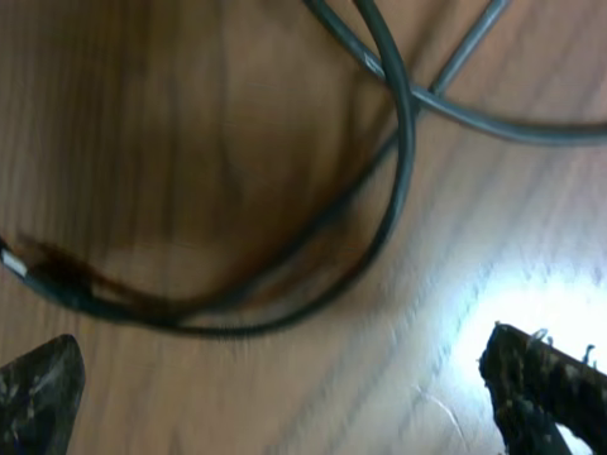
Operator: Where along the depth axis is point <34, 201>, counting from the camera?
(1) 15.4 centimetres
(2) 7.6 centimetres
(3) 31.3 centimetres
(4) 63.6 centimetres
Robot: 1
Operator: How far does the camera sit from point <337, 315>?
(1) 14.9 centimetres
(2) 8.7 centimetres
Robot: 1
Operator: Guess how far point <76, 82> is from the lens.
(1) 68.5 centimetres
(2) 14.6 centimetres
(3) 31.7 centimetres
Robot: 2
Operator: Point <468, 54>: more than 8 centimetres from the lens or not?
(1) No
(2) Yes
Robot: 2
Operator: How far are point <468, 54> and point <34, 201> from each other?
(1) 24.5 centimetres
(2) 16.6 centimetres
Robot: 2
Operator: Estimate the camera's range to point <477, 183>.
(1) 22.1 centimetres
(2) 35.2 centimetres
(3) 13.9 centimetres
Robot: 3
